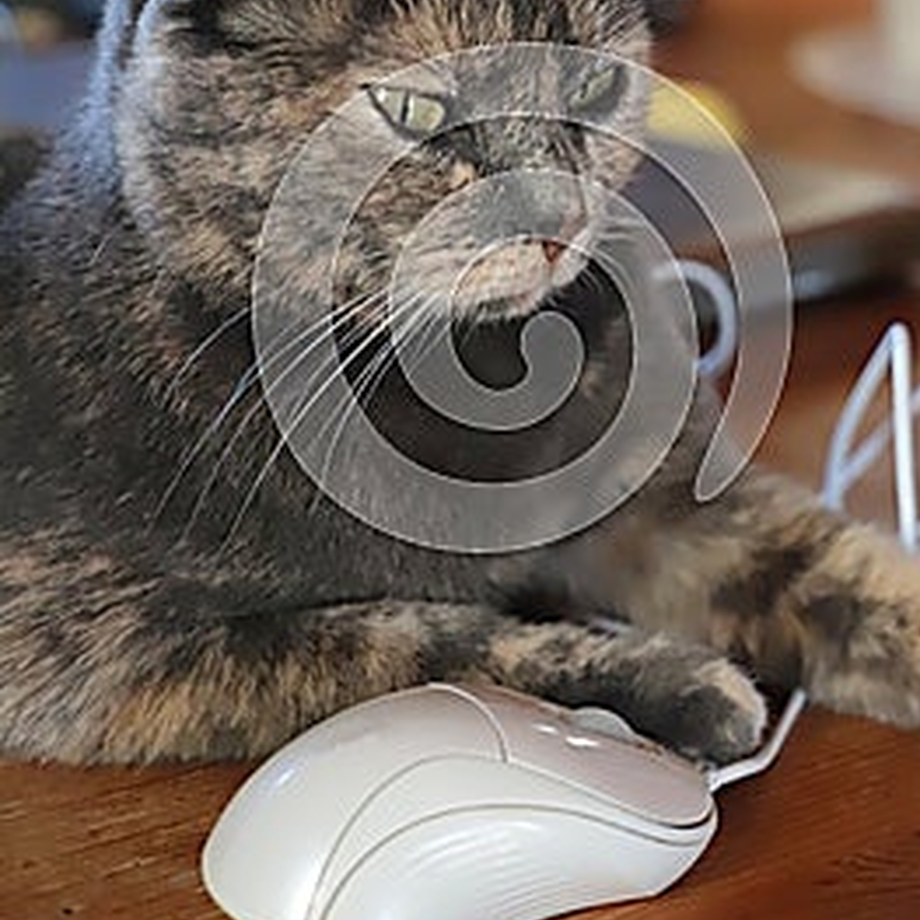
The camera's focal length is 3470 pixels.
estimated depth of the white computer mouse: 0.793 metres
